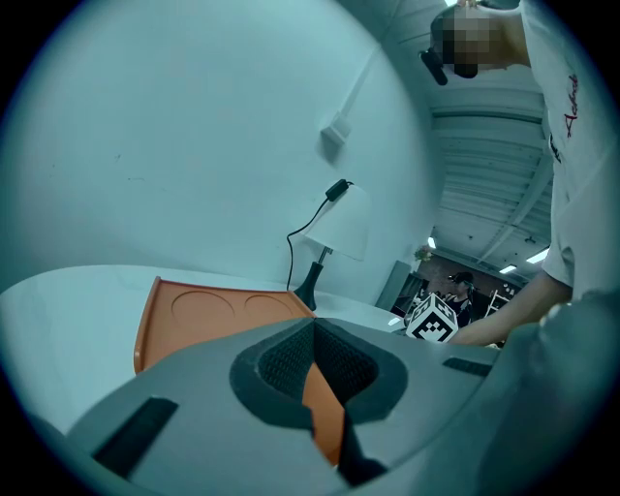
pixel 337,239 to pixel 318,359 depth separation:
23.0 cm
depth to pixel 389,294:
106.5 cm
depth separation pixel 270,253 to pixel 311,241:
8.2 cm
closer to viewer pixel 313,254 vs pixel 209,176:
Pixel 209,176
true distance pixel 337,239 to pixel 389,294:
102.4 cm
